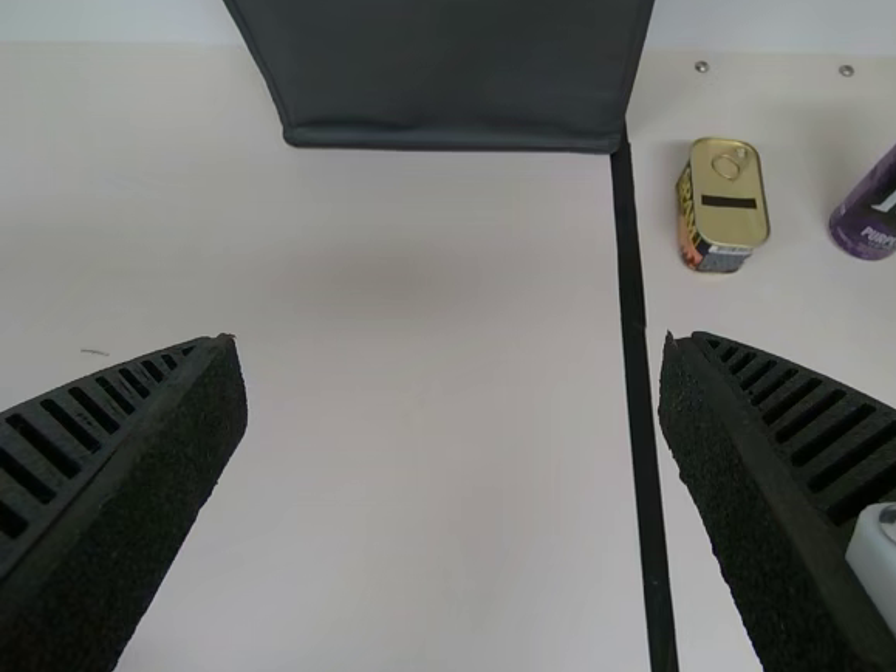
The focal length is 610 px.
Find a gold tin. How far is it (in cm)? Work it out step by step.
Location: (723, 223)
Opposite edges: (723, 140), (723, 271)
Span in the image = 271 - 140 = 131 px
Physical span ≈ 10.6 cm
Distance = focal length · physical span / span in the image = 610 · 10.6 / 131 = 49.4 cm
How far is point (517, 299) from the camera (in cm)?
47.7
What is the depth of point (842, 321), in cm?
47.4
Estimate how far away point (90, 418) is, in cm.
8.5
